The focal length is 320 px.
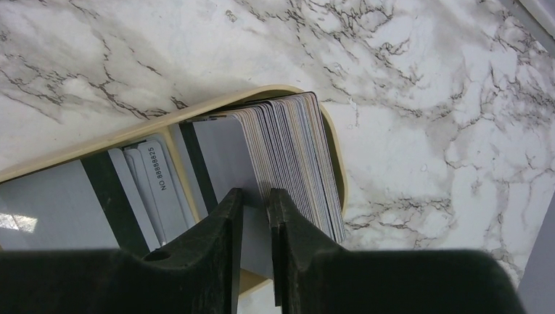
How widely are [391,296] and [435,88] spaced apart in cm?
27.5

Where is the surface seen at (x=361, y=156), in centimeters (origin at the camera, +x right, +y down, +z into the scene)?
(6.5, -0.1, 24.4)

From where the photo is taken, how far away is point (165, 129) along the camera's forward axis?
172 millimetres

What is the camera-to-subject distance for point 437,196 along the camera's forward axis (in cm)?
28.9

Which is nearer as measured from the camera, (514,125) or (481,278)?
(481,278)

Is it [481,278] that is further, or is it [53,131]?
[53,131]

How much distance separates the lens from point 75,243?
155 millimetres

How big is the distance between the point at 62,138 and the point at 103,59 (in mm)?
46

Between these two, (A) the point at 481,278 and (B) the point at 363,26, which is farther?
(B) the point at 363,26

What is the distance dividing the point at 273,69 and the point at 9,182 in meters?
0.151

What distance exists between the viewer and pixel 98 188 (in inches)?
6.15

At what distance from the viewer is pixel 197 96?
0.184 meters

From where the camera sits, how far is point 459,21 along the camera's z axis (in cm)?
26.7

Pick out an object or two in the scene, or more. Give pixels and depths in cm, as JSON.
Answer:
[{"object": "beige tray", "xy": [144, 130], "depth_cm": 16.1}]

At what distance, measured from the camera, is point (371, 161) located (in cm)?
24.8

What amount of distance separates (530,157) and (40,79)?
43.9cm

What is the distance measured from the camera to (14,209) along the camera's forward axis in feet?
0.465

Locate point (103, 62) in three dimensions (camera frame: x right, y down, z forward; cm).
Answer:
(-9.1, -4.9, 16.1)
